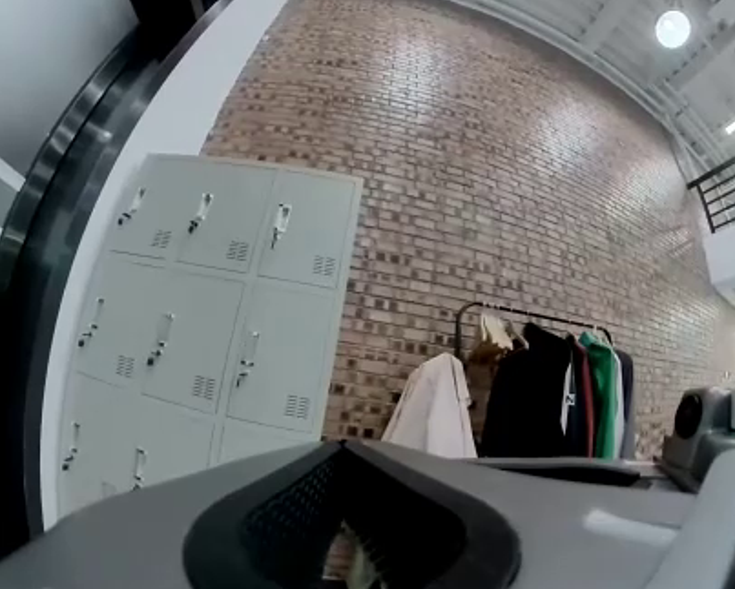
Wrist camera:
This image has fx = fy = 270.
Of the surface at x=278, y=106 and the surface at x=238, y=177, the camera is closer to the surface at x=238, y=177.
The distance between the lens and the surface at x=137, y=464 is 23.0 inches.
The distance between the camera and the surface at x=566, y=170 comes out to 74.1 inches.
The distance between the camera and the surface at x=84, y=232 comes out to 25.1 inches.
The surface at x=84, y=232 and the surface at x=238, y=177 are 22.6 inches apart.
